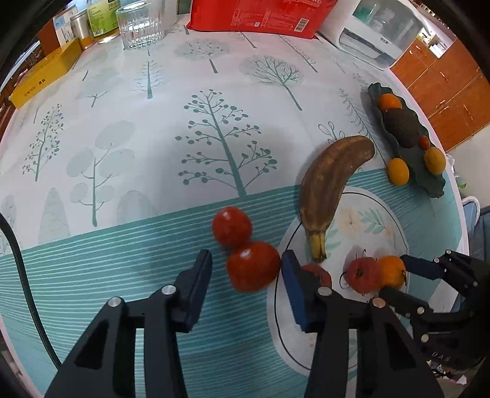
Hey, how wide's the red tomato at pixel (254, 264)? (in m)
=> 0.035
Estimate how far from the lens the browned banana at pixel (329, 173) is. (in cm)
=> 13.3
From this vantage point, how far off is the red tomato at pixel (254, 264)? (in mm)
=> 111
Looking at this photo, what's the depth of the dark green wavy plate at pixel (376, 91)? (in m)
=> 0.219
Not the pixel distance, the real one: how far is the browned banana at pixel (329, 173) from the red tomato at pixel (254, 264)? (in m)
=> 0.088
